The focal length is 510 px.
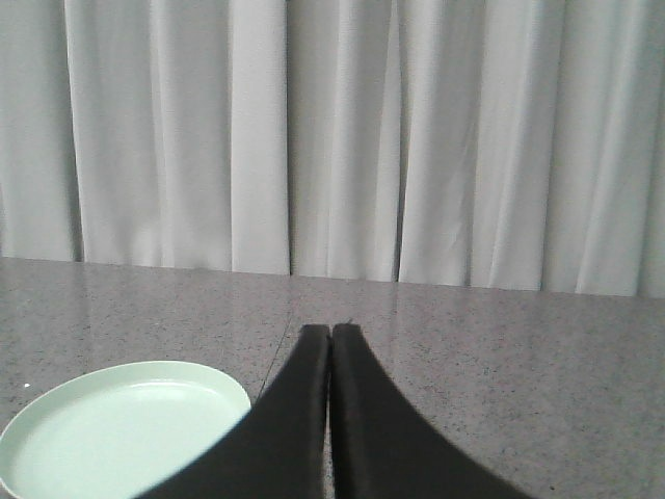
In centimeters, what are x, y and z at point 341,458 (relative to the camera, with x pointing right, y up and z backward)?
(0.1, -3.5, -7.9)

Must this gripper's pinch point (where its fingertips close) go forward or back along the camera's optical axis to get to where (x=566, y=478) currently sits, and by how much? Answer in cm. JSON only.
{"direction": "forward", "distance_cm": 26.2}

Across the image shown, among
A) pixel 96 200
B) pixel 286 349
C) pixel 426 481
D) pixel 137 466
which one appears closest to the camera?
pixel 426 481

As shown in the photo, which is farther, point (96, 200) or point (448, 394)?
point (96, 200)

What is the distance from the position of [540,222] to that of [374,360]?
0.716 m

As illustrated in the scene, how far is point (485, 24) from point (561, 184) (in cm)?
25.1

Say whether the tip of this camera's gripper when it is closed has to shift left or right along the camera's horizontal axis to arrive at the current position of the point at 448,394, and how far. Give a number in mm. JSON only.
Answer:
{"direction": "right", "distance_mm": 109}

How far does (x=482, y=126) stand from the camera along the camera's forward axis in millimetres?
750

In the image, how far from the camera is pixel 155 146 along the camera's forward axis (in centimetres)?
79.5

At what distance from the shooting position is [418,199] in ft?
2.489

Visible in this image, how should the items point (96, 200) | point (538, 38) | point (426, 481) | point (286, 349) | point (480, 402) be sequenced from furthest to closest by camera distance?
1. point (96, 200)
2. point (538, 38)
3. point (286, 349)
4. point (480, 402)
5. point (426, 481)

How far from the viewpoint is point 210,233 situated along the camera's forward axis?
0.802m

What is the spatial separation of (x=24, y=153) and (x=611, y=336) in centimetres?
86.0

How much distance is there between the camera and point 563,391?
49.9cm

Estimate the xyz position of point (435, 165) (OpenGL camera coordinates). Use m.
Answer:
(0.152, 0.098, -0.752)

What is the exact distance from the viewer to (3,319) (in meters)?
0.628

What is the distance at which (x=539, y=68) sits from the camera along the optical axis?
0.687 meters

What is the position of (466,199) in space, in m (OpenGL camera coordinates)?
(0.202, 0.051, -0.774)

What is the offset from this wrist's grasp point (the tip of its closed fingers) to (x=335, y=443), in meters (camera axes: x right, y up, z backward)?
(0.000, -0.009, 0.026)

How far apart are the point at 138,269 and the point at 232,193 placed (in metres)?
0.199

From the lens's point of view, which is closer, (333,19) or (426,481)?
(426,481)

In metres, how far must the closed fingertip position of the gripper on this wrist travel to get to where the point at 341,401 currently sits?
0.033

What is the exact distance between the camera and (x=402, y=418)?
7.8cm

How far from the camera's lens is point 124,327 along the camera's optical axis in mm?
611

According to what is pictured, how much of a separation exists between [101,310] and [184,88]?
32.9 centimetres

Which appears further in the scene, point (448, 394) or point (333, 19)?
point (333, 19)

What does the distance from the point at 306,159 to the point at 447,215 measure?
0.750 feet
